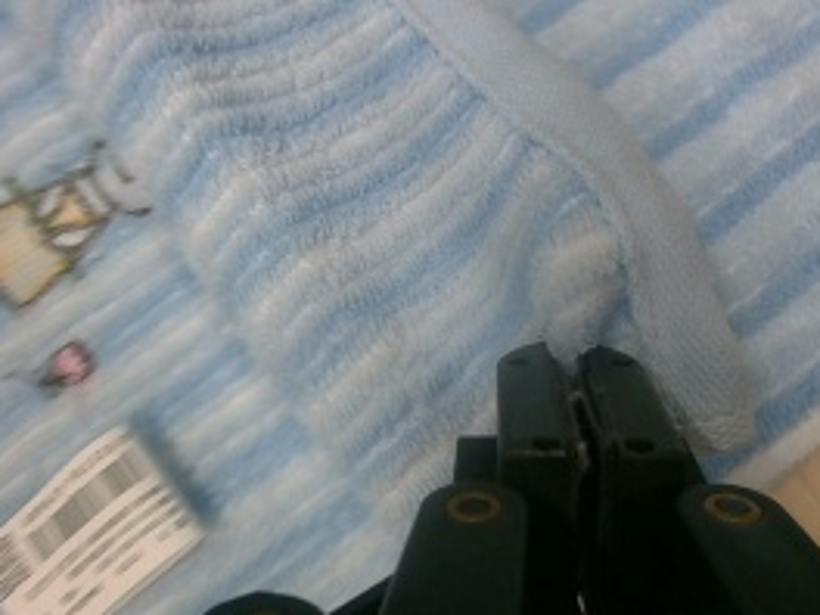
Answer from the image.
How wide is the label, for grasping purposes? In millimeters, please. Number only.
Answer:
34
Give an estimate of the distance between the label at pixel (88, 545) and the towel at pixel (309, 172). In millimeters, please. Number only.
Answer:
76
How far does the towel lie from the point of view of this shot? In millimeters, please. Number only.
Answer:
128
